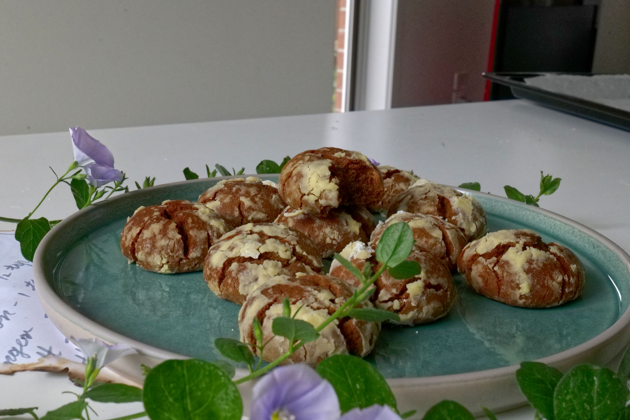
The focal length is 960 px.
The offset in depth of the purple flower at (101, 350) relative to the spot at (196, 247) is -154 millimeters.
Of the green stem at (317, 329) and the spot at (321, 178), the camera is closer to the green stem at (317, 329).
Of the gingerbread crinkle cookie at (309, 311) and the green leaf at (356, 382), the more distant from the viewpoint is the gingerbread crinkle cookie.
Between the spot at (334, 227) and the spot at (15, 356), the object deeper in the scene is the spot at (334, 227).
